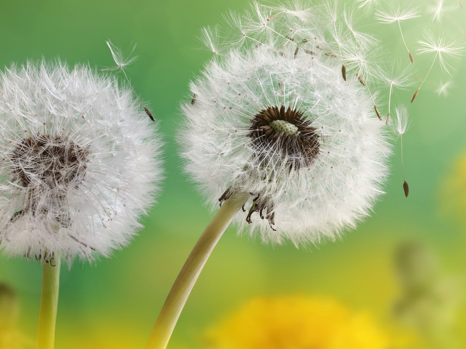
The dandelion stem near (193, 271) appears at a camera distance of 10.0 centimeters.
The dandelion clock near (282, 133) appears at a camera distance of 9.8 centimeters.
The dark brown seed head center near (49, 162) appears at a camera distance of 9.5 centimeters.
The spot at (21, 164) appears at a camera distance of 9.5 centimeters.
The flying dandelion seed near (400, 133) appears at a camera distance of 11.3 centimeters.
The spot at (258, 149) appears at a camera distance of 9.8 centimeters.
